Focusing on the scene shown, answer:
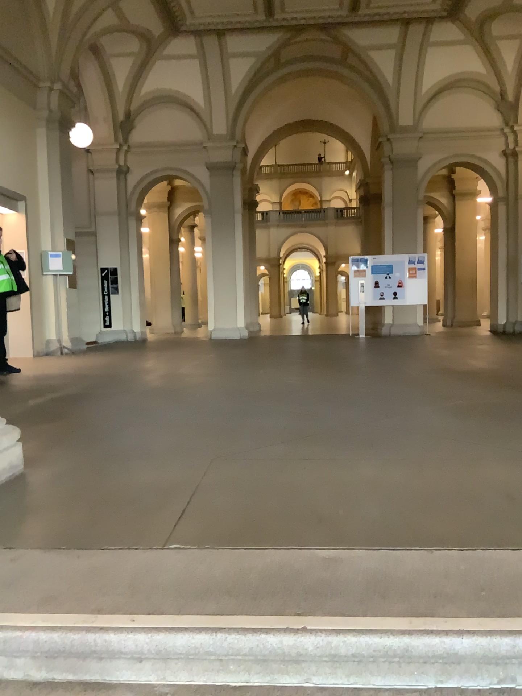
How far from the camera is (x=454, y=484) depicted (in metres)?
2.26

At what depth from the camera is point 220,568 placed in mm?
1580

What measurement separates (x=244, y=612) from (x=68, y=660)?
43cm

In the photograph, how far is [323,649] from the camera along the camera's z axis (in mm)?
1305

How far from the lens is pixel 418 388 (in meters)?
4.56

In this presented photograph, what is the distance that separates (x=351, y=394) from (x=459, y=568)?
287 centimetres

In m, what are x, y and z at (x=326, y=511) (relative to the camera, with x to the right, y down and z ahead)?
(0.23, 0.59, 2.01)

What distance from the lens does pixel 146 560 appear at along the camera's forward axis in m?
1.63

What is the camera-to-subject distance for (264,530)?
1.84 metres

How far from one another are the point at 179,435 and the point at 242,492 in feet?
3.57

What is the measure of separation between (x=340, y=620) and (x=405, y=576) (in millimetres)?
278

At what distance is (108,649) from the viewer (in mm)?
1343

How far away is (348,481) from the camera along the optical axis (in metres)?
2.35

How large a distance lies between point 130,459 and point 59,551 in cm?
104

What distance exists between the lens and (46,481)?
2.42 meters

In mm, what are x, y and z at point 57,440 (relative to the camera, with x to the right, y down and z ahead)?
(-1105, 545, 3158)

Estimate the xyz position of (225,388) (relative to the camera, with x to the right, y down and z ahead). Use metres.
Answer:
(-0.28, 0.40, 4.82)
